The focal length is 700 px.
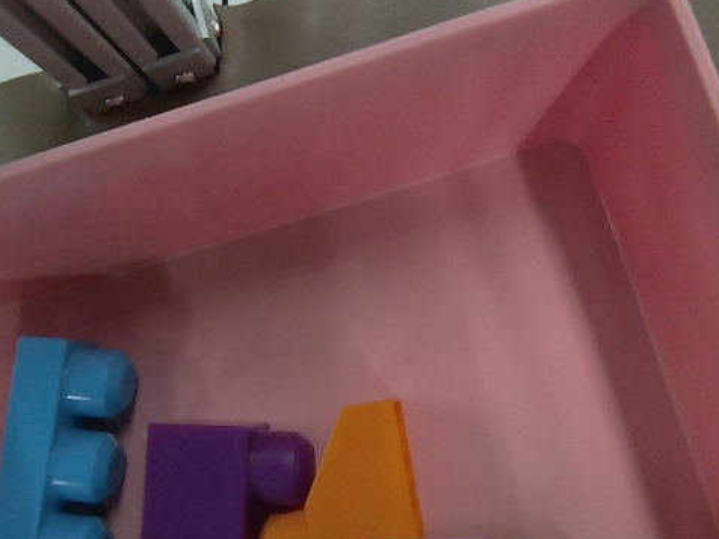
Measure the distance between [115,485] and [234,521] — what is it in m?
0.07

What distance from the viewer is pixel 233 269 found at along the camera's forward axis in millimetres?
297

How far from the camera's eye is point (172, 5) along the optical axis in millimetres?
262

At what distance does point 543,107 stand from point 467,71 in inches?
2.01

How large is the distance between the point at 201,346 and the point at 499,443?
0.417ft

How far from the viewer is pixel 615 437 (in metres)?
0.26

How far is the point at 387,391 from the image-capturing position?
27.8 centimetres

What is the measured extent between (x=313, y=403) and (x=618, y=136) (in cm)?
15.4

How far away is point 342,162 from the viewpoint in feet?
0.83

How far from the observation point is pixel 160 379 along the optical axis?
294mm

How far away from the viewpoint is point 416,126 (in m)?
0.24

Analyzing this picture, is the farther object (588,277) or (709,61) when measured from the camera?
(588,277)

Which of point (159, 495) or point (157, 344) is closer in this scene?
point (159, 495)

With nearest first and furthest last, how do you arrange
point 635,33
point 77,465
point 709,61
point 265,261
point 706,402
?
point 709,61, point 635,33, point 706,402, point 77,465, point 265,261

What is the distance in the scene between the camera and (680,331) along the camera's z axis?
0.803ft

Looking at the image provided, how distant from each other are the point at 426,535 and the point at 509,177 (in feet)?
0.48

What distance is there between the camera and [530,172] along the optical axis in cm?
28.6

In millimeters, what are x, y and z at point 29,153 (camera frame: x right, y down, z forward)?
(-151, -53, 320)

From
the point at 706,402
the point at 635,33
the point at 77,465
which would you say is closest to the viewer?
the point at 635,33

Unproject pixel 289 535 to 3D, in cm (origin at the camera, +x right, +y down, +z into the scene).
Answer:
(-2.5, 9.3, 24.6)

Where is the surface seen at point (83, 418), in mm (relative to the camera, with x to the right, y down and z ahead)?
(-112, 61, 284)

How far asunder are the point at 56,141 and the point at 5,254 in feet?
0.27
